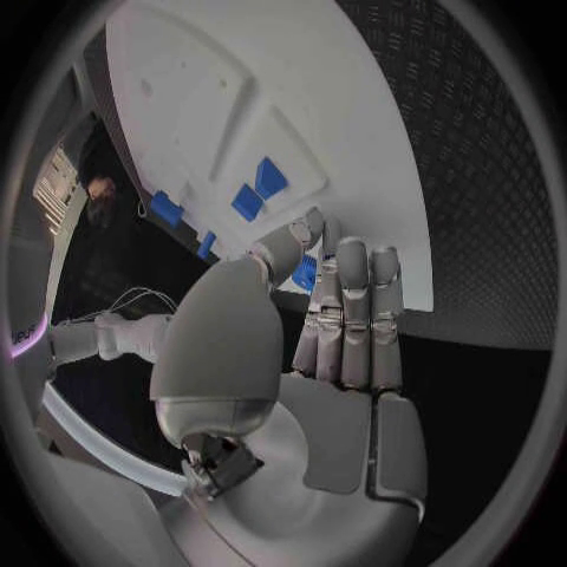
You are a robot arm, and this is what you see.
Q1. I'm checking: the point at x=197, y=156 further than 3 inches from the camera? Answer in JSON.
A1. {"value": true}

Q2. what depth is the point at x=375, y=193 at
Give it in inches. Answer in JSON.
A2. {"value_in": 3.3}

Q3. How far is it from the point at x=241, y=241 over to the point at x=354, y=171? Give it in inches. Answer in JSON.
A3. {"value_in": 7.4}

